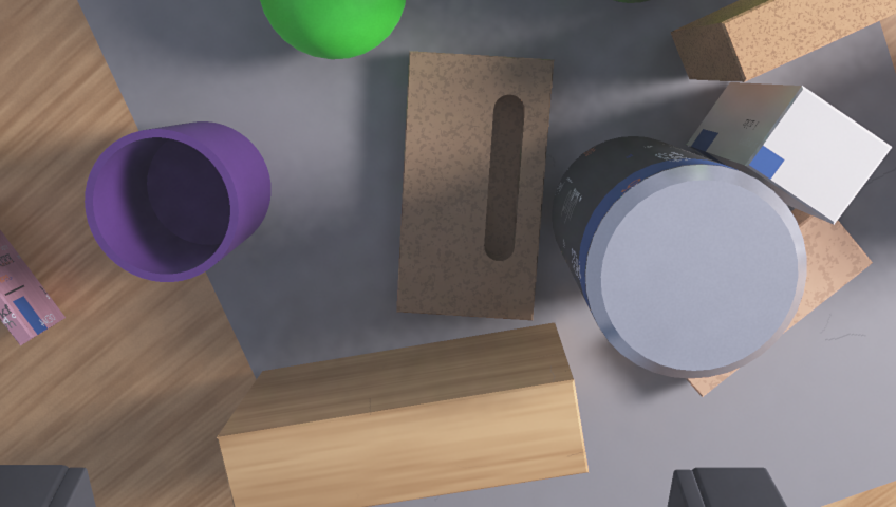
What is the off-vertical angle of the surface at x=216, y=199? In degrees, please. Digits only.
90
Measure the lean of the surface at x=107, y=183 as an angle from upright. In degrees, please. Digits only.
0
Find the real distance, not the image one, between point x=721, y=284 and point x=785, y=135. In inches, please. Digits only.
2.5
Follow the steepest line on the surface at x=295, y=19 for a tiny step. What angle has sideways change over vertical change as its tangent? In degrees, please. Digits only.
51
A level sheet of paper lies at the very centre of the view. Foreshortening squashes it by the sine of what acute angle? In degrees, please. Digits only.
78
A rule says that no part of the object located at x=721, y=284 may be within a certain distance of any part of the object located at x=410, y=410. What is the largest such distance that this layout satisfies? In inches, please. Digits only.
1.0
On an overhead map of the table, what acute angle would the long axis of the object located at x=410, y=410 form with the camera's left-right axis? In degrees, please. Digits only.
10
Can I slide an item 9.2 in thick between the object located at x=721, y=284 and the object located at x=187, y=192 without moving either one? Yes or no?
no
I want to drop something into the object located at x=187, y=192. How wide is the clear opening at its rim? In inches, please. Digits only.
2.0
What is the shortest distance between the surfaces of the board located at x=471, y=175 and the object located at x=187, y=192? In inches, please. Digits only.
2.3
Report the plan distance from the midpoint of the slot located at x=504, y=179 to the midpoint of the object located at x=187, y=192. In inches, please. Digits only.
5.0
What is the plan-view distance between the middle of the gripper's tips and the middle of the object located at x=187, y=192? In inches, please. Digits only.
4.1
